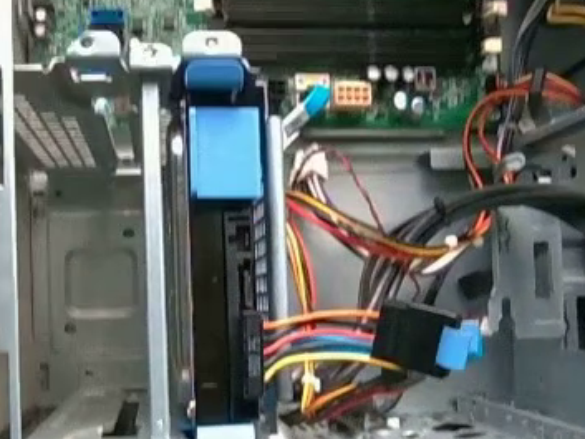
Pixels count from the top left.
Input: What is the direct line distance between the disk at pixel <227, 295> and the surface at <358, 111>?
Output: 0.191 metres.
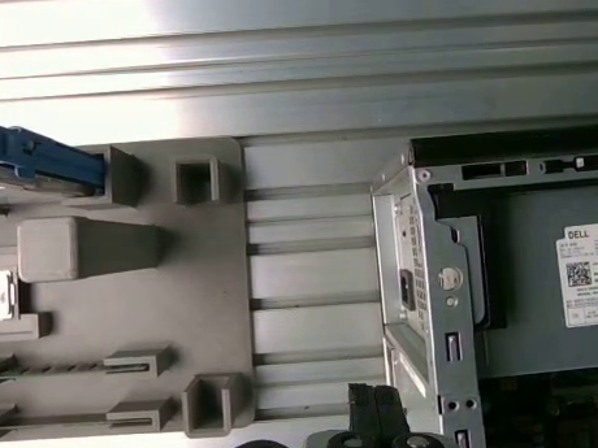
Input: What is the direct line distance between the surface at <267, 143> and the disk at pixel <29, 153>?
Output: 0.165 metres.
